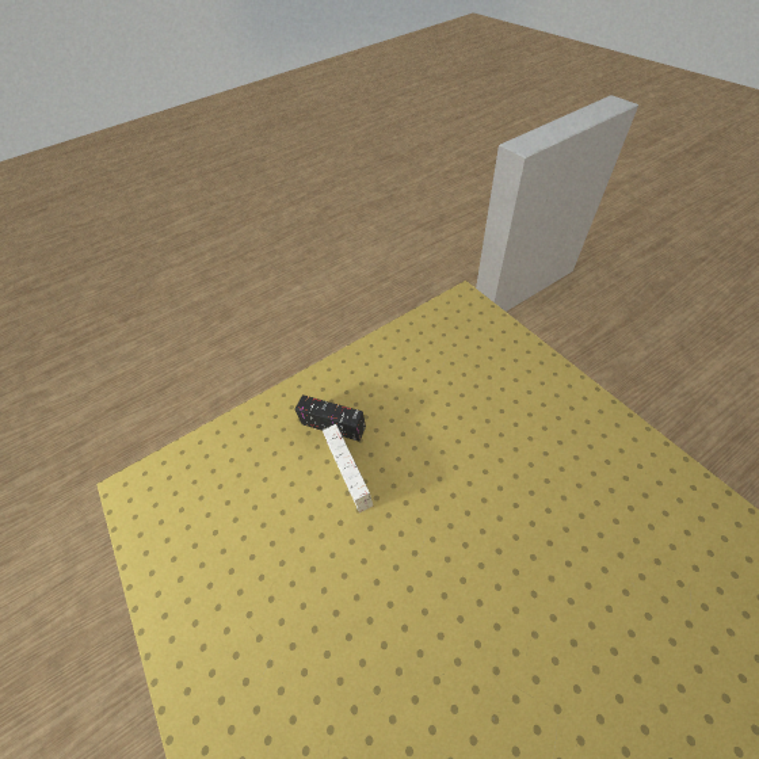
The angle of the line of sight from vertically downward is 36°.
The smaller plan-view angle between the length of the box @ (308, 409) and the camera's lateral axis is 20°.
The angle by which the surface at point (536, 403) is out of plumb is 90°.
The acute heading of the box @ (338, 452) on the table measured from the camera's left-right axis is 64°.
